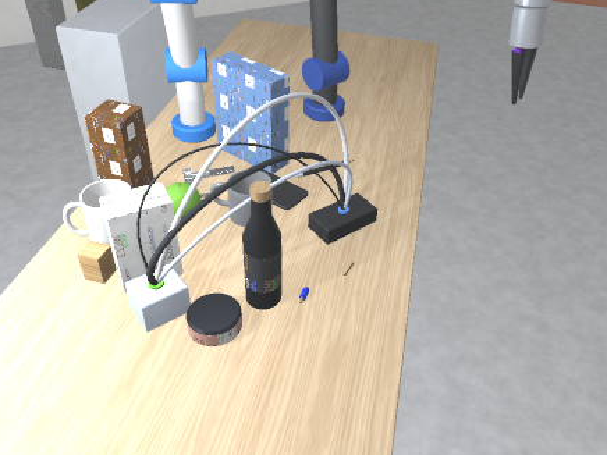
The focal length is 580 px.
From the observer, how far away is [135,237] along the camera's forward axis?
92.8 centimetres

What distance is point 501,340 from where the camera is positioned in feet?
6.746

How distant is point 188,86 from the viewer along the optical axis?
1264 millimetres

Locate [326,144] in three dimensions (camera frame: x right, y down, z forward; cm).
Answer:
(5.4, -19.8, 135.0)

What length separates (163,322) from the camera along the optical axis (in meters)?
0.936

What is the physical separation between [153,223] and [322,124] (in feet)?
2.020

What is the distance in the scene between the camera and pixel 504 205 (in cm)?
264.4

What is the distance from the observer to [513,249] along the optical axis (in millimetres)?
2415

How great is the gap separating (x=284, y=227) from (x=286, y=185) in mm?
123

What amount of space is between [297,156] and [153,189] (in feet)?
0.785

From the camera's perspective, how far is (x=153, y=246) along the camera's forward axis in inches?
37.66

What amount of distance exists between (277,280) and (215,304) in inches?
4.11

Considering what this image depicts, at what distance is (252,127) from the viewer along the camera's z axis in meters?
1.209

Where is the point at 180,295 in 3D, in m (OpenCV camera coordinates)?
(-0.192, 0.105, 0.924)

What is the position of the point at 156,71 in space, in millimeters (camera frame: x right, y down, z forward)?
(-574, -612, 2268)

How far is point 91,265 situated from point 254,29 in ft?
3.715

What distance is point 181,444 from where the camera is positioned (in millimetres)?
791
